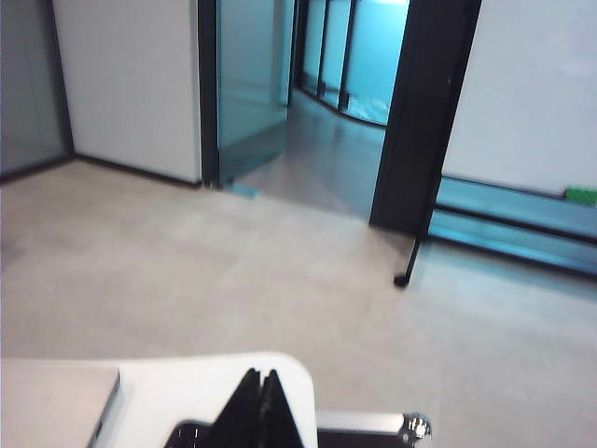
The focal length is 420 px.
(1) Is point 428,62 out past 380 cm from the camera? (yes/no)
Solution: no
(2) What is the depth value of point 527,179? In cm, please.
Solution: Along the camera's viewing axis, point 527,179 is 171.1 cm out.
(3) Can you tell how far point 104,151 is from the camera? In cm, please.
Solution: Point 104,151 has a depth from the camera of 278.2 cm.
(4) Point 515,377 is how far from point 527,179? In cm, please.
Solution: Going straight from point 527,179 to point 515,377 covers 77.0 cm.
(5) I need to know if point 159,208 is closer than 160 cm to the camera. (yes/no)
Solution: no
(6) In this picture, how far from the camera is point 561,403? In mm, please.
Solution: In this image, the depth of point 561,403 is roughly 1343 mm.
